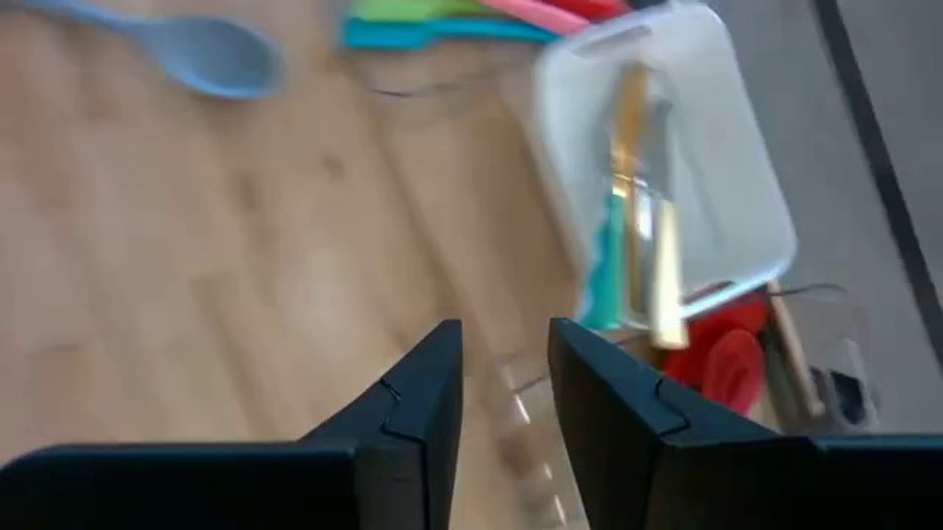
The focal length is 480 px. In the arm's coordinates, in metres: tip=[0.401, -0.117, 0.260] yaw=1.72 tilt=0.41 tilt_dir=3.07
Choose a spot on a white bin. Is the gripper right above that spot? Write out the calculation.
White bin: pixel (678, 155)
Where the gripper would land: (450, 298)
Error right in the image ≈ 0.188 m
Error up in the image ≈ 0.117 m
Image right, in the arm's axes = (cos(yaw), sin(yaw)) = (cos(1.72), sin(1.72)) = (-0.149, 0.989)
Image up, in the arm's axes = (-sin(yaw), cos(yaw)) = (-0.989, -0.149)
Move = error right × image right + error up × image up = 0.188 × (-0.149, 0.989) + 0.117 × (-0.989, -0.149) = (-0.144, 0.168) m
New position = tip + move = (0.401, -0.117) + (-0.144, 0.168) = (0.257, 0.051) m
Length of the move = √((-0.144)² + 0.168²) = 0.221 m
Lined up (within 0.02 m)? 0.221 ≥ 0.02, so no
